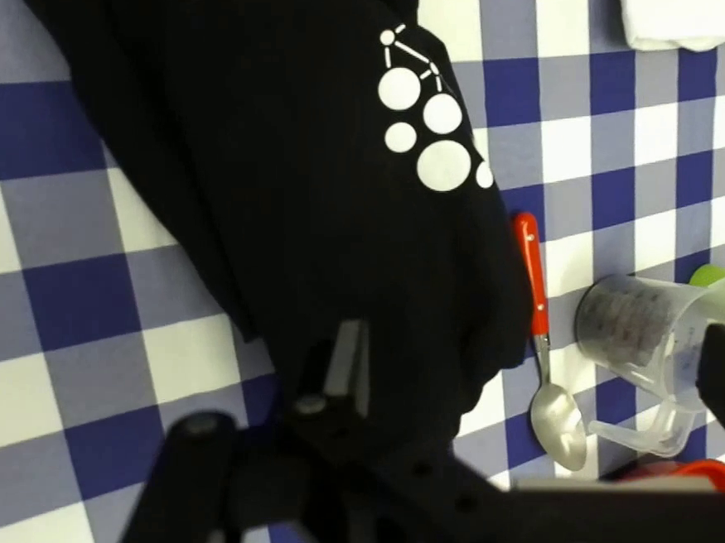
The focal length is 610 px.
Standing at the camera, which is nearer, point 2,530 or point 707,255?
point 2,530

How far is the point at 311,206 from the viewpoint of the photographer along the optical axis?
285mm

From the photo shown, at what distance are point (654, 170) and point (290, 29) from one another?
0.987 feet

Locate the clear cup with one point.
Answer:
(624, 319)

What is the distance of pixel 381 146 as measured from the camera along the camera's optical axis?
296 millimetres

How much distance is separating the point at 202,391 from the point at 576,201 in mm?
272

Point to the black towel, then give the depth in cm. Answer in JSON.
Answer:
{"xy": [317, 158], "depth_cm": 28.3}

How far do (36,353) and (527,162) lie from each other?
29.7 centimetres

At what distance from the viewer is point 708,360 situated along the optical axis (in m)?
0.15

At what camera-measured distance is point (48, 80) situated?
287mm

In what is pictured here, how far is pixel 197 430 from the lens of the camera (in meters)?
0.11

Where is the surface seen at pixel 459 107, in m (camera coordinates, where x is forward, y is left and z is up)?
(0.303, -0.049, 0.083)

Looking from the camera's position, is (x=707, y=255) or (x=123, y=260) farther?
(x=707, y=255)

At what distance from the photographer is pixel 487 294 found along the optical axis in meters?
0.33

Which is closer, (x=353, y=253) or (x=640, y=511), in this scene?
(x=640, y=511)

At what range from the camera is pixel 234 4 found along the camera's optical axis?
0.26 metres

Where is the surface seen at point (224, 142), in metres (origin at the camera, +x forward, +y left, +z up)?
(0.264, 0.058, 0.054)

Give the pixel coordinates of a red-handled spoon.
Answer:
(538, 299)

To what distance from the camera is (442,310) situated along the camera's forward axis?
1.052 ft

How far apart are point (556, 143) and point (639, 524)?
0.35 m
